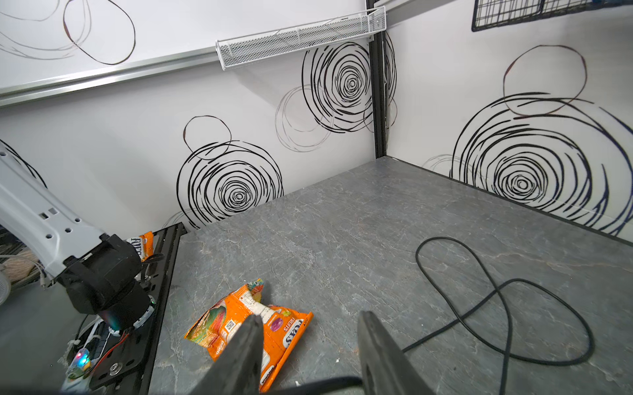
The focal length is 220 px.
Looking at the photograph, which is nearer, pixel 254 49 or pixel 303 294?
pixel 303 294

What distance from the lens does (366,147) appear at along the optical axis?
0.836 m

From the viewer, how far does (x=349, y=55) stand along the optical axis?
27.53 inches

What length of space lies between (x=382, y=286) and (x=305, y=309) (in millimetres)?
129

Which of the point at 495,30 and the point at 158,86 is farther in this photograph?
the point at 158,86

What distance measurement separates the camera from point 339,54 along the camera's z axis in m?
0.685

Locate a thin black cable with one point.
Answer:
[506, 308]

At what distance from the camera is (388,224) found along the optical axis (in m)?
0.482

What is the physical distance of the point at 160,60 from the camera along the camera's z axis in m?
0.513

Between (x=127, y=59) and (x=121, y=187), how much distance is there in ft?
0.979

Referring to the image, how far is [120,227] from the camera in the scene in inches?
24.49

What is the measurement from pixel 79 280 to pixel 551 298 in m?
0.642

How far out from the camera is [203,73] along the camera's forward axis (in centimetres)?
57.5

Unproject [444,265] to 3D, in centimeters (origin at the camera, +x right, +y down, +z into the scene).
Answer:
(22.5, 10.9, 36.8)

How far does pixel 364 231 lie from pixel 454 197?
23.4 centimetres

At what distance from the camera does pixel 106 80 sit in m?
0.492

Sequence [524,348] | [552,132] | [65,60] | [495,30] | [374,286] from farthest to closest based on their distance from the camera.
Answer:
[65,60] > [495,30] > [552,132] > [374,286] > [524,348]

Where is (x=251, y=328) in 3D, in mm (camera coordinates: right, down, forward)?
(-21, 45, 80)
